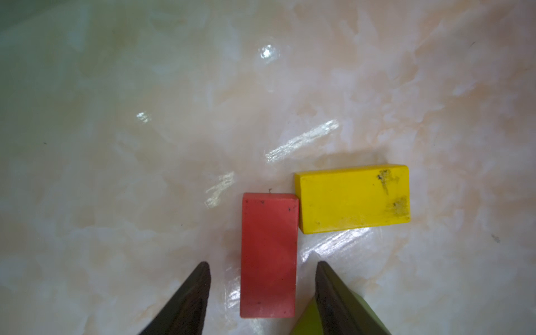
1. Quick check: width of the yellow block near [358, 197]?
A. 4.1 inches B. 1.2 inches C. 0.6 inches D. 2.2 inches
B
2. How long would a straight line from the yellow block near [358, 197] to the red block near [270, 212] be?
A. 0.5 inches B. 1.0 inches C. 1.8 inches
C
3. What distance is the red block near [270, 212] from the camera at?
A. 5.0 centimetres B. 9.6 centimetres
B
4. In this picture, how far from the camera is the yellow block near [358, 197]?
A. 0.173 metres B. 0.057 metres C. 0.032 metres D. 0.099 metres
D
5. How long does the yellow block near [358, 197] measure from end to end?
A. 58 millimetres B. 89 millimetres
A
